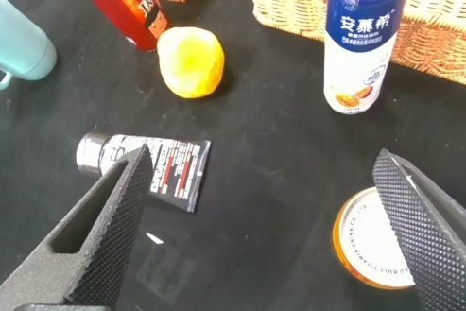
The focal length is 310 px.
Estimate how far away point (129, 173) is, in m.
0.105
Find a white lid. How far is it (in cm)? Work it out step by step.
Position in the image: (367, 236)
Edges: (351, 199), (386, 285)
Span in the image = sqrt((386 - 351)^2 + (285 - 199)^2) = 93 px
Real span ≈ 5.2 cm
Depth = focal length * real span / span in the image = 310 * 5.2 / 93 = 17.3 cm
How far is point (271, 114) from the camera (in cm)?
31.6
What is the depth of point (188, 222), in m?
0.311
